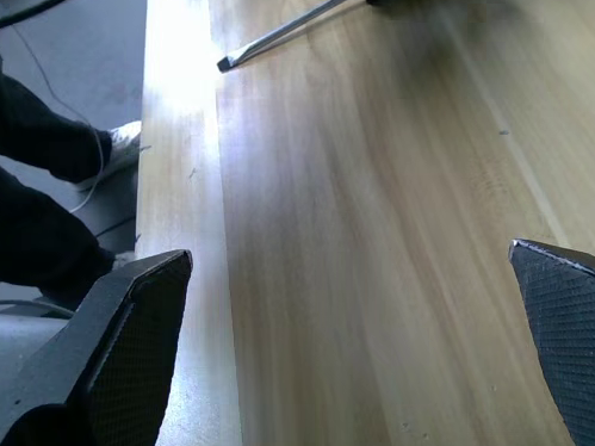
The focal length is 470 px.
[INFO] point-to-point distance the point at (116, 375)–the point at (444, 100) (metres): 0.199
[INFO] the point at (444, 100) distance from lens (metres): 0.221
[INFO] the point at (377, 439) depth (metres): 0.164
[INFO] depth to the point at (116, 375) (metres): 0.066
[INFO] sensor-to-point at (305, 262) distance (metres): 0.208
